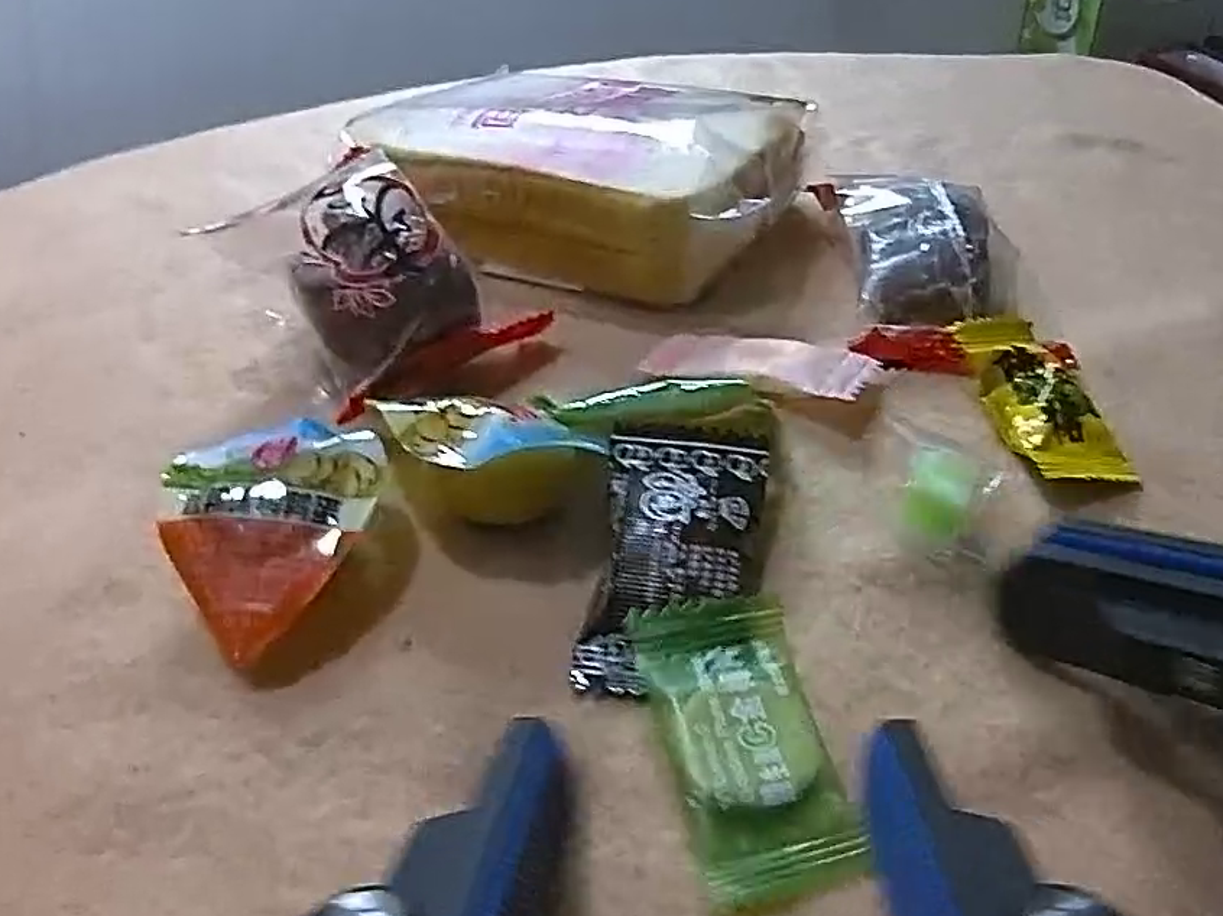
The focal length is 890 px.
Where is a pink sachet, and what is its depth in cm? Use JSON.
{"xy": [784, 364], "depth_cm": 18.6}
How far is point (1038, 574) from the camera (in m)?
0.134
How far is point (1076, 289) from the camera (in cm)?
23.5
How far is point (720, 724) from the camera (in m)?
0.126
